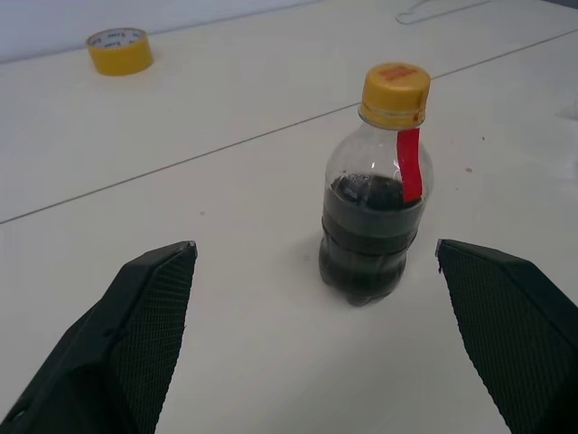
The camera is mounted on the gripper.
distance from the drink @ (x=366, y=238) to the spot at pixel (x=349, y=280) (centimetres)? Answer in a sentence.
A string stretched from the drink @ (x=366, y=238) to the spot at pixel (x=349, y=280) would measure 4.4 cm.
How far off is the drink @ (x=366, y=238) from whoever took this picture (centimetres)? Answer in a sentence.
From the lens, the drink @ (x=366, y=238) is about 20.4 cm away.
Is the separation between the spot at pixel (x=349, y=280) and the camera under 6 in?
nope
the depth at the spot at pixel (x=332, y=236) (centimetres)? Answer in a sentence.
The range from the camera to the spot at pixel (x=332, y=236) is 22.2 cm.
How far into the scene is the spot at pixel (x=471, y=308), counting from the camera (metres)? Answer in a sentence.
From the lens, the spot at pixel (x=471, y=308) is about 0.087 m away.
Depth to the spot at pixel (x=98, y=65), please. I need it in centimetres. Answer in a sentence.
The camera is separated from the spot at pixel (x=98, y=65) by 52.5 cm.
